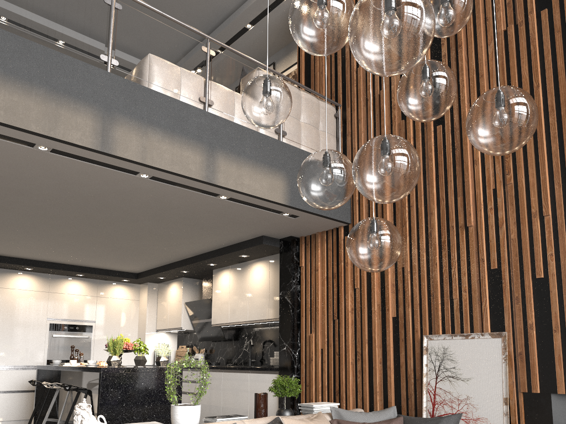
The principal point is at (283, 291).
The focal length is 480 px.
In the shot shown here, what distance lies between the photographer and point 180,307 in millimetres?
7692

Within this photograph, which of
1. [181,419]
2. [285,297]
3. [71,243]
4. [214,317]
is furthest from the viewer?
[214,317]

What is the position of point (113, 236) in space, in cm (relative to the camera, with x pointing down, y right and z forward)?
(-63, -197, 561)

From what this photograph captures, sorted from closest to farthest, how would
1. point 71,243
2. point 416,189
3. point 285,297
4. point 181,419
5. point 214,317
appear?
point 181,419
point 416,189
point 285,297
point 71,243
point 214,317

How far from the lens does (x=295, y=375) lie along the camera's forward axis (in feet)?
17.6

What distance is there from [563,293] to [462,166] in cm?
138

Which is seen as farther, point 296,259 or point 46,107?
point 296,259

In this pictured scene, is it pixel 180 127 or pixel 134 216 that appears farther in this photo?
pixel 134 216

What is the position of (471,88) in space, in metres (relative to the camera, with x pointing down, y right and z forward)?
(-1.73, 1.61, 4.13)

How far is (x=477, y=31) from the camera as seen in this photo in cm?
414

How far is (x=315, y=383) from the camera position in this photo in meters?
5.20

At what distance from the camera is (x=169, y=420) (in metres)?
5.16

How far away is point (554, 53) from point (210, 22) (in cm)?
483

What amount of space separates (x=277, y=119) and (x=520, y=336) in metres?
2.78

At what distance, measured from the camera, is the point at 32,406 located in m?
7.15

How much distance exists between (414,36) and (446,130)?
3.32m

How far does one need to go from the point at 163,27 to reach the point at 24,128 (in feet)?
5.04

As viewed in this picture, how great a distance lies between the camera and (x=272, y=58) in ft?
23.7

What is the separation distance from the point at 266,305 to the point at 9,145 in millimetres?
3457

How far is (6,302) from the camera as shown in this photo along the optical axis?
7069mm

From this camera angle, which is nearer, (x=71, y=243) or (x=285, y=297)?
(x=285, y=297)

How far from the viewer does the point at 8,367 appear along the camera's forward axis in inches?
275

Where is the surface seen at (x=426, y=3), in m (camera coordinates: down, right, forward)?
(-0.75, 0.37, 1.26)
